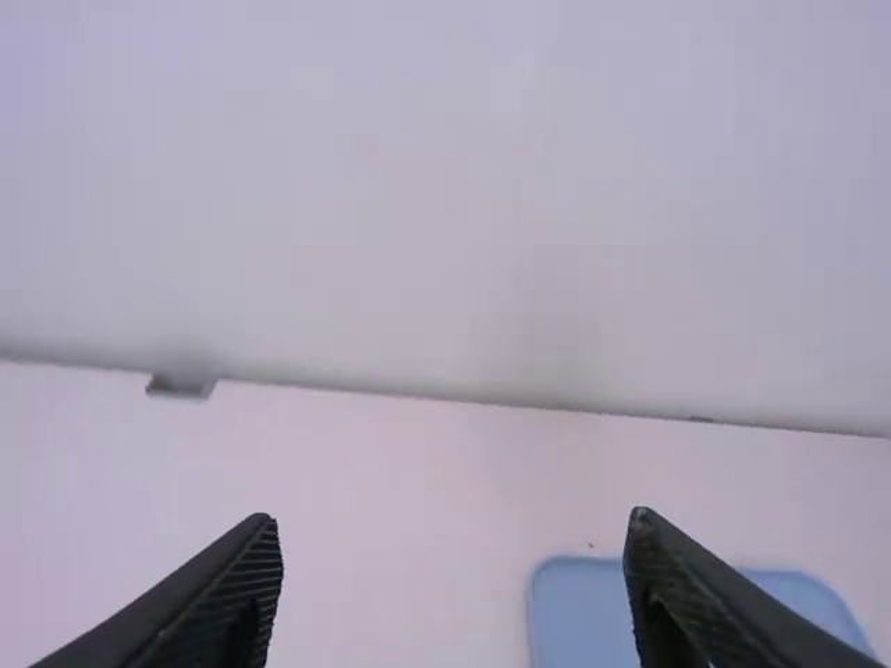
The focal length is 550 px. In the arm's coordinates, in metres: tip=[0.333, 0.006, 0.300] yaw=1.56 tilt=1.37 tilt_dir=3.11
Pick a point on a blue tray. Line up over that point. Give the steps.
Blue tray: pixel (579, 613)
Where the gripper would land: below the picture
Offset right in the picture ≈ 0.133 m
Offset up in the picture ≈ 0.153 m
Picture right, in the arm's axes = (cos(yaw), sin(yaw)) = (cos(1.56), sin(1.56)) = (0.011, 1.000)
Picture up, in the arm's axes = (-sin(yaw), cos(yaw)) = (-1.000, 0.011)
Move = offset right × picture right + offset up × picture up = 0.133 × (0.011, 1.000) + 0.153 × (-1.000, 0.011) = (-0.152, 0.135) m
Goal = tip + move = (0.333, 0.006) + (-0.152, 0.135) = (0.181, 0.141) m
Distance to move = √((-0.152)² + 0.135²) = 0.203 m
Lined up to begin with (within 0.02 m)? 0.203 ≥ 0.02, so no
